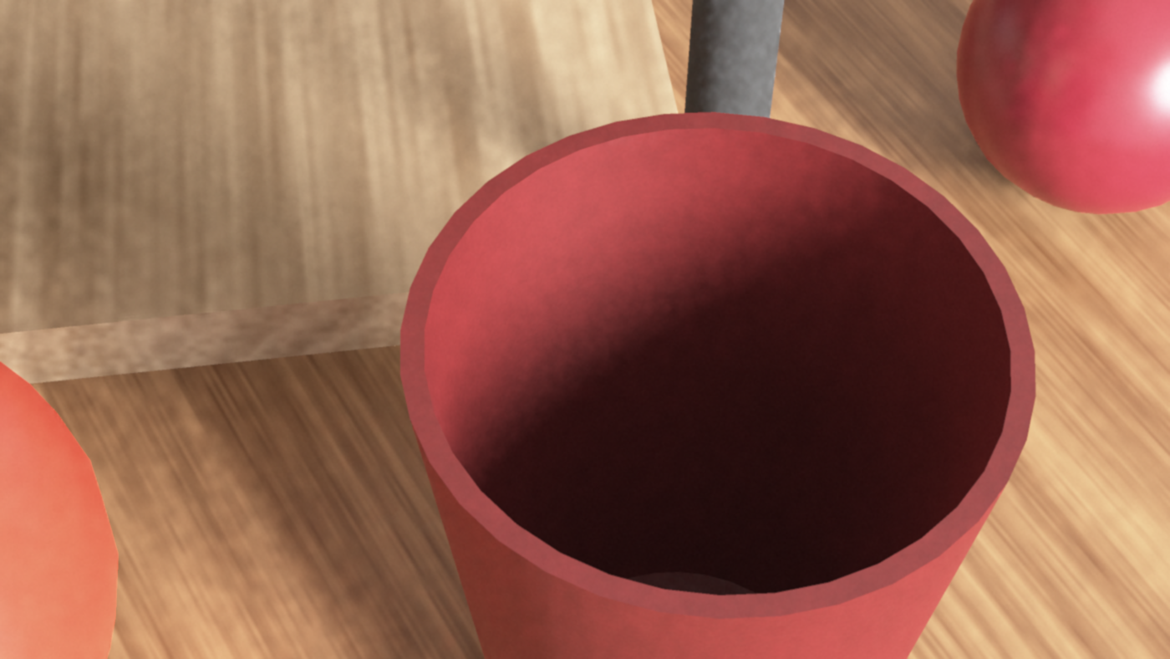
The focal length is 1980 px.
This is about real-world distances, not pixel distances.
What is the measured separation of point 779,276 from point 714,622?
0.247ft

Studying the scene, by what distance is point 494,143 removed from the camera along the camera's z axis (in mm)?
382

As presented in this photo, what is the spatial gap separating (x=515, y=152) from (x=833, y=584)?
173mm

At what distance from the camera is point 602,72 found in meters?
0.394

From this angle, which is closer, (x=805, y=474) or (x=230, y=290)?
(x=805, y=474)

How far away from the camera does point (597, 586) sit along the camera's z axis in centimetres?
22.4

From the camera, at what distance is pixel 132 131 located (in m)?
0.382

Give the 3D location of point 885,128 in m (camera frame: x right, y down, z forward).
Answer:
(0.062, -0.041, 0.406)

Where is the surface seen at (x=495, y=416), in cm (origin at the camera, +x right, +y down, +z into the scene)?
(-1.3, 1.2, 28.2)

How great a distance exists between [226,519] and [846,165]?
0.453 feet

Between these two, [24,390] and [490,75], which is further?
[490,75]

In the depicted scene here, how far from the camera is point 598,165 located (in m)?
0.269

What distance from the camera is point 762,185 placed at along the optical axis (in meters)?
0.274

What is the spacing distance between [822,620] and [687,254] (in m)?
0.074

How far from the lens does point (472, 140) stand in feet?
1.253

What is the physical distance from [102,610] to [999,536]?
15.4 centimetres

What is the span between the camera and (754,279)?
286 mm

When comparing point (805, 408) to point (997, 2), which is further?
point (997, 2)

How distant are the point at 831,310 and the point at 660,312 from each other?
26 mm

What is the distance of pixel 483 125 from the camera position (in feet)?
1.262

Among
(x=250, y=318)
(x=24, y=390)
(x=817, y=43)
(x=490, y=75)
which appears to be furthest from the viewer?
(x=817, y=43)

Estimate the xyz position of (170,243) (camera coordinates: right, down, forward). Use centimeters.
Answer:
(-7.6, -1.6, 36.5)

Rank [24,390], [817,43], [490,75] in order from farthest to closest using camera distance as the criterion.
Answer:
[817,43]
[490,75]
[24,390]
